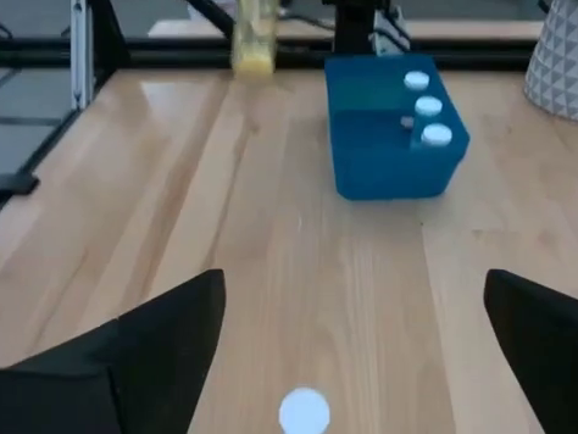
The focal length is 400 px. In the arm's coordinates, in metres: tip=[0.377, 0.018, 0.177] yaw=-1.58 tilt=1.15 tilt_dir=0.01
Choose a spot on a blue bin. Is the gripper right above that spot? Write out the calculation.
Blue bin: pixel (389, 167)
Spot straight below the gripper: below the picture
Offset right in the picture ≈ 0.050 m
Offset up in the picture ≈ 0.221 m
Picture right, in the arm's axes = (cos(yaw), sin(yaw)) = (cos(-1.58), sin(-1.58)) = (-0.009, -1.000)
Picture up, in the arm's axes = (-sin(yaw), cos(yaw)) = (1.000, -0.009)
Move = offset right · picture right + offset up · picture up = 0.050 · (-0.009, -1.000) + 0.221 · (1.000, -0.009) = (0.221, -0.052) m
New position = tip + move = (0.377, 0.018) + (0.221, -0.052) = (0.598, -0.034) m
Length of the move = √(0.221² + (-0.052)²) = 0.227 m
Lined up (within 0.02 m)? 0.227 ≥ 0.02, so no
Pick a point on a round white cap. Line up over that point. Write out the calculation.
Round white cap: pixel (438, 134)
Spot straight below the gripper: below the picture
Offset right in the picture ≈ 0.096 m
Offset up in the picture ≈ 0.245 m
Picture right, in the arm's axes = (cos(yaw), sin(yaw)) = (cos(-1.58), sin(-1.58)) = (-0.009, -1.000)
Picture up, in the arm's axes = (-sin(yaw), cos(yaw)) = (1.000, -0.009)
Move = offset right · picture right + offset up · picture up = 0.096 · (-0.009, -1.000) + 0.245 · (1.000, -0.009) = (0.244, -0.098) m
New position = tip + move = (0.377, 0.018) + (0.244, -0.098) = (0.621, -0.080) m
Length of the move = √(0.244² + (-0.098)²) = 0.263 m
Lined up already (within 0.02 m)? 0.263 ≥ 0.02, so no
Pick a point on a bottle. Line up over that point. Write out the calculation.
Bottle: pixel (427, 104)
Spot straight below the gripper: below the picture
Offset right in the picture ≈ 0.096 m
Offset up in the picture ≈ 0.299 m
Picture right, in the arm's axes = (cos(yaw), sin(yaw)) = (cos(-1.58), sin(-1.58)) = (-0.009, -1.000)
Picture up, in the arm's axes = (-sin(yaw), cos(yaw)) = (1.000, -0.009)
Move = offset right · picture right + offset up · picture up = 0.096 · (-0.009, -1.000) + 0.299 · (1.000, -0.009) = (0.298, -0.099) m
New position = tip + move = (0.377, 0.018) + (0.298, -0.099) = (0.675, -0.081) m
Length of the move = √(0.298² + (-0.099)²) = 0.314 m
Lined up already (within 0.02 m)? 0.314 ≥ 0.02, so no
